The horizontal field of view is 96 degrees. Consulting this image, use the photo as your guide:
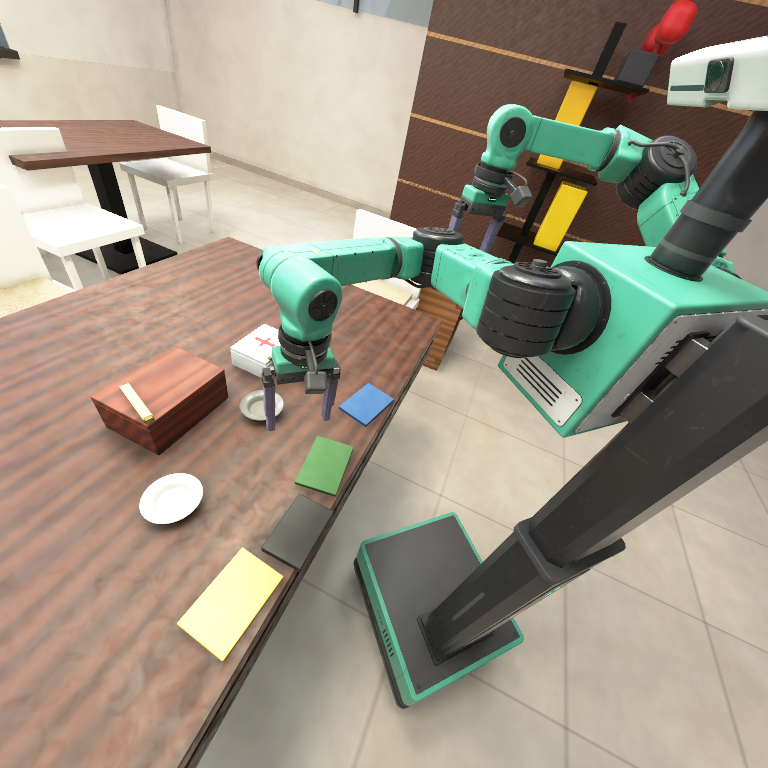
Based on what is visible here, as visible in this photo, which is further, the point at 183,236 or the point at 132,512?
the point at 183,236

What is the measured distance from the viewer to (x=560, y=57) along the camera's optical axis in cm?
268.2

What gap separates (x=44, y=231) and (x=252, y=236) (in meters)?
1.795

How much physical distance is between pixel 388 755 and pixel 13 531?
1.114 m

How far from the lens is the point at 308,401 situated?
35.01 inches

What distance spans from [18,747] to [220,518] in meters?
0.318

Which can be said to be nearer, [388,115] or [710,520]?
[710,520]

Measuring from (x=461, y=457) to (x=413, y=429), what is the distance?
0.297m

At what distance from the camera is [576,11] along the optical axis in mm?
2521

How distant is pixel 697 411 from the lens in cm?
36.4

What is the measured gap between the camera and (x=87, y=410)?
743 millimetres

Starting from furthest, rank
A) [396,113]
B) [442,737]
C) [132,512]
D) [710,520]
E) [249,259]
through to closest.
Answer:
1. [396,113]
2. [710,520]
3. [249,259]
4. [442,737]
5. [132,512]

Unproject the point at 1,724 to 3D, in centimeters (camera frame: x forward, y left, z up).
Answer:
(41.3, 45.9, -40.9)

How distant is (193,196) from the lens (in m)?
3.770

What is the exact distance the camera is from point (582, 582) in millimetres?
1472

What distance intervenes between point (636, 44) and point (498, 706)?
4054 mm

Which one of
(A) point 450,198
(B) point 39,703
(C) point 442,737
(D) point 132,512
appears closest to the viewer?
(B) point 39,703

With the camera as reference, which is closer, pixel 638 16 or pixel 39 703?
pixel 39 703

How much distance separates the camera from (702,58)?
34.6 centimetres

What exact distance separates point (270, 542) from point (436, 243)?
0.586 m

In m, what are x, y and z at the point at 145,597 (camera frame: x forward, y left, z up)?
(0.528, 0.366, -0.328)

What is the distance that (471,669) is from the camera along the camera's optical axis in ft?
3.188

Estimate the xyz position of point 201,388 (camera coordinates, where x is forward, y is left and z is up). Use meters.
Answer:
(0.736, 0.391, -0.010)
